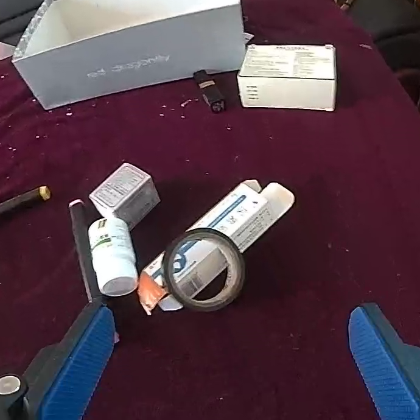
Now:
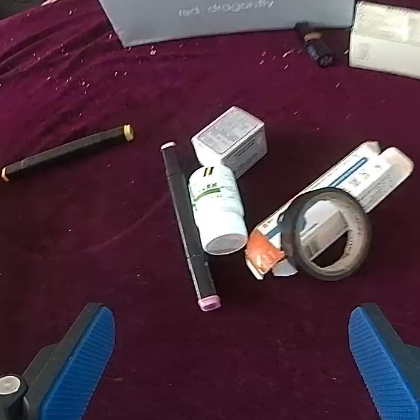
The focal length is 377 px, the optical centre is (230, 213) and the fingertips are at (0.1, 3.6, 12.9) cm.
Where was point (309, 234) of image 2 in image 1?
[189, 272]
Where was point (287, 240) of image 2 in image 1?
[165, 279]
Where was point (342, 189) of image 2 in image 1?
[215, 227]
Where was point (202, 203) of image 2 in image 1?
[97, 252]
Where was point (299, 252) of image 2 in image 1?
[174, 289]
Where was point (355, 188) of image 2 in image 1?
[232, 225]
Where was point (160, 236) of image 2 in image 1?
[70, 284]
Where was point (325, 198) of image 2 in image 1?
[197, 238]
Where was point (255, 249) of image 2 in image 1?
[144, 289]
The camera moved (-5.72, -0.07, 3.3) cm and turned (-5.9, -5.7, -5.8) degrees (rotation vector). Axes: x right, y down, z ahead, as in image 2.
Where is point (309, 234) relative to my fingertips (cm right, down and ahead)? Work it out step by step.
Match in image 1: (189, 272)
Lens distortion: small
Corrected for the turn = (189, 272) rotated by (5.9, 5.7, 5.8) degrees = (223, 230)
Parallax in x = 223 − 309 = -86 px
Pixels from centre = 223 − 230 = -7 px
Depth = (focal length × move right − pixels from centre × move ahead) ÷ parallax = (377 × (-5.72) − (-7) × 3.3) ÷ (-86) = (-2156.44 − (-23.1)) ÷ (-86) = -2133.34 ÷ (-86) = 24.8 cm
Right of the camera = (x − centre x) × depth ÷ focal length = (309 − 230) × 24.8 ÷ 377 = 5.2 cm
Down from the camera = (y − centre y) × depth ÷ focal length = (234 − 213) × 24.8 ÷ 377 = 1.4 cm
Offset = (right, down, depth) − fingertips = (5.2, 1.4, 24.8) − (0.1, 3.6, 12.9) = (5.1, -2.2, 11.9) cm
Between the fingers? no
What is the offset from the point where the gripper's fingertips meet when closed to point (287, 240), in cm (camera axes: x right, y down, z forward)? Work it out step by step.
Match in image 1: (165, 279)
Lens distortion: small
Corrected for the turn = (165, 279) rotated by (5.9, 5.7, 5.8) degrees = (199, 234)
Parallax in x = 199 − 287 = -88 px
Pixels from centre = 199 − 230 = -31 px
Depth = (focal length × move right − pixels from centre × move ahead) ÷ parallax = (377 × (-5.72) − (-31) × 3.3) ÷ (-88) = (-2156.44 − (-102.3)) ÷ (-88) = -2054.14 ÷ (-88) = 23.3 cm
Right of the camera = (x − centre x) × depth ÷ focal length = (287 − 230) × 23.3 ÷ 377 = 3.5 cm
Down from the camera = (y − centre y) × depth ÷ focal length = (240 − 213) × 23.3 ÷ 377 = 1.7 cm
Offset = (right, down, depth) − fingertips = (3.5, 1.7, 23.3) − (0.1, 3.6, 12.9) = (3.4, -1.9, 10.4) cm
Between the fingers? no
